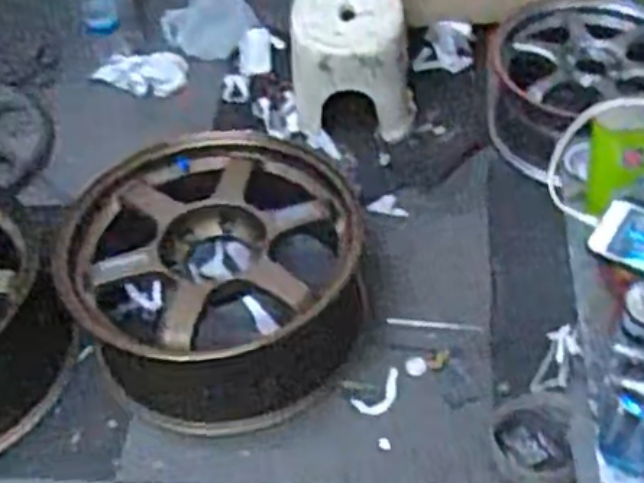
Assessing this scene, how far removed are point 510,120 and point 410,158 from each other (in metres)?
0.231

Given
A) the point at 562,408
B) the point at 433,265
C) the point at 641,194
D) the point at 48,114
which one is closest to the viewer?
the point at 641,194

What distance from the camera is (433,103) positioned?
206.1 cm

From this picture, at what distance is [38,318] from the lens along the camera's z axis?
1502mm

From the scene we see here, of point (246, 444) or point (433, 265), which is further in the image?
point (433, 265)

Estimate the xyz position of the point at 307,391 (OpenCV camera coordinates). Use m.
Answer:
(-0.022, 0.255, 1.554)

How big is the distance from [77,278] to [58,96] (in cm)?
69.4

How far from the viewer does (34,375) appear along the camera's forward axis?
1.522m

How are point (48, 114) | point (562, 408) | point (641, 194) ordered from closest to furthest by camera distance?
point (641, 194) < point (562, 408) < point (48, 114)

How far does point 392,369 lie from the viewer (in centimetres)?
155.7

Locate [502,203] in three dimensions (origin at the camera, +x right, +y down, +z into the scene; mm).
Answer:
(372, -79, 1845)

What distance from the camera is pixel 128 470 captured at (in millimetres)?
1486

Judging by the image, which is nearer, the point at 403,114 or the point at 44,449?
the point at 44,449

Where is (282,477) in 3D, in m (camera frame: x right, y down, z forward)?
(-0.060, 0.374, 1.441)

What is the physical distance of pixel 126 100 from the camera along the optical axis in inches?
81.40

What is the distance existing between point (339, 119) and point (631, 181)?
110.3 cm

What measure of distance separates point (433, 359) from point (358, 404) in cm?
15.3

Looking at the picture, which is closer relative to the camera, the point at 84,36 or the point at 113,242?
the point at 113,242

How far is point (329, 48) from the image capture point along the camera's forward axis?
1.881 meters

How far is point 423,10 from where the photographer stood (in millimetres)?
2406

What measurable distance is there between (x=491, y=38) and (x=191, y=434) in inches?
46.81

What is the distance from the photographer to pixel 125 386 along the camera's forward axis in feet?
5.086

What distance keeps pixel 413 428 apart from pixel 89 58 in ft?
3.579
